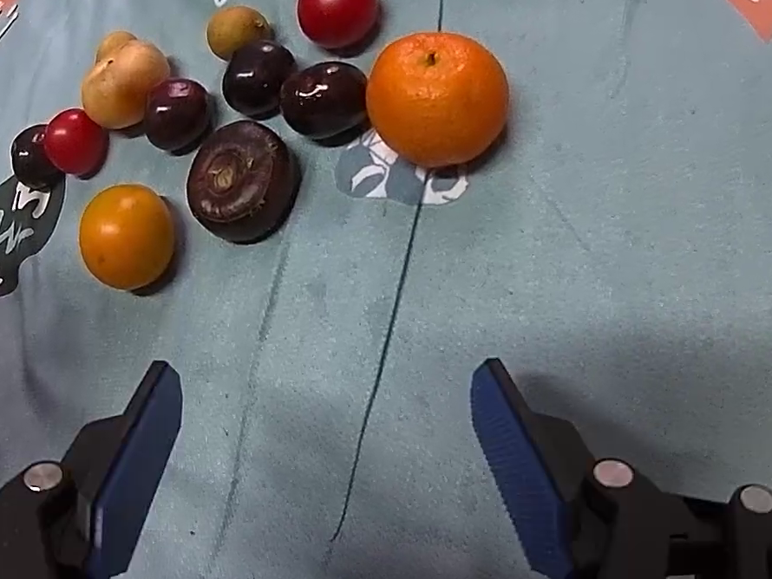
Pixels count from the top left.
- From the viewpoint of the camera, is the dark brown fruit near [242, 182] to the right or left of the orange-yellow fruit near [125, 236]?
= right
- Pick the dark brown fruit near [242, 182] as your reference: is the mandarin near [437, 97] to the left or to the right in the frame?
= right
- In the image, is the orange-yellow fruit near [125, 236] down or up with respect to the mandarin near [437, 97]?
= down
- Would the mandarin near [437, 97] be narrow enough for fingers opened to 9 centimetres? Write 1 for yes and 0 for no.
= 1
